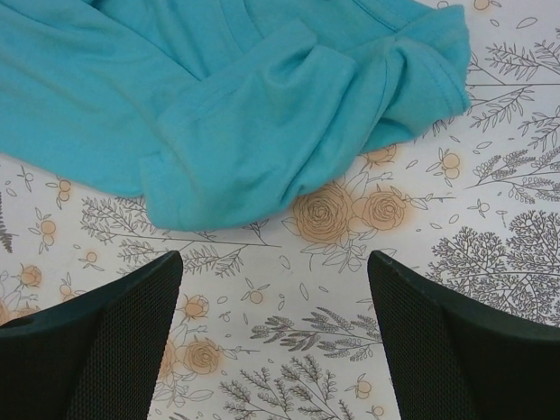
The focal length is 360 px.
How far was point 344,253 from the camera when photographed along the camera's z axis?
242 mm

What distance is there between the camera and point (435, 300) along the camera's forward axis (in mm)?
92

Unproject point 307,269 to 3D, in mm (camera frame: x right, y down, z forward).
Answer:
(19, 42, 247)

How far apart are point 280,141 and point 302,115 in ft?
0.066

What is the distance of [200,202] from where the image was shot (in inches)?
8.65

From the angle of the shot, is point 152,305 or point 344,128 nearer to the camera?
point 152,305

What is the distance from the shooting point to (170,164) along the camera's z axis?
24.3cm

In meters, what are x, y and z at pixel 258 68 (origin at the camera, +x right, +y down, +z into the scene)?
(-0.014, -0.088, 0.222)

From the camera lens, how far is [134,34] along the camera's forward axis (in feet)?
0.812

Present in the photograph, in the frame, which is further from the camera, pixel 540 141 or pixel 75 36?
pixel 75 36

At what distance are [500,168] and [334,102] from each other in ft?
0.378

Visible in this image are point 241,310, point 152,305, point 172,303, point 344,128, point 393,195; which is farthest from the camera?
point 241,310

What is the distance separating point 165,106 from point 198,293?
0.136 m

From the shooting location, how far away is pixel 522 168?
222mm

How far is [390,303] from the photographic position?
0.122 m

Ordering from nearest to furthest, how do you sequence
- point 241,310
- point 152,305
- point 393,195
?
1. point 152,305
2. point 393,195
3. point 241,310

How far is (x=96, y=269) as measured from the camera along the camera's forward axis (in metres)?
0.270

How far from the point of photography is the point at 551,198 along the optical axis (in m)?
0.221

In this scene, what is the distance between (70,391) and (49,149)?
0.250 meters

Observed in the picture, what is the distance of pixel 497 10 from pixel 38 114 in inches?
12.75

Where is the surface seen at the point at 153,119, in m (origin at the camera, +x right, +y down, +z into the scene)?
(-0.089, -0.064, 0.249)

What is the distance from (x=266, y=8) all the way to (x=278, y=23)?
0.013 metres

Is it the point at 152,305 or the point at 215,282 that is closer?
the point at 152,305
